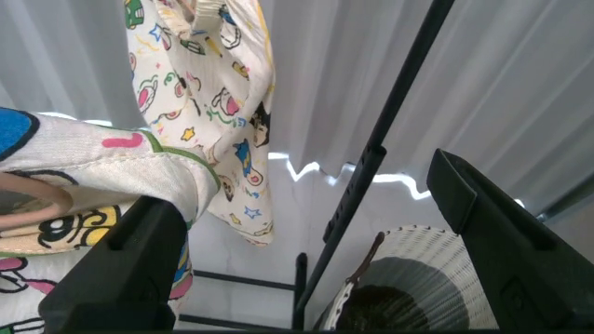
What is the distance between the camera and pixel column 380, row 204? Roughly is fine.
134 cm
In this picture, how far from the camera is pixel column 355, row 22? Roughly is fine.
91 cm
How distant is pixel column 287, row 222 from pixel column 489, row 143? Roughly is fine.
88 cm
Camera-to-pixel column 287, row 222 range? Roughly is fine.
122 cm
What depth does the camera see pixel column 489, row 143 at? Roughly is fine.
122 cm
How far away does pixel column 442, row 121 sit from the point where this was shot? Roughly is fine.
119 cm
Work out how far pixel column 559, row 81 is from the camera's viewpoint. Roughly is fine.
101 cm
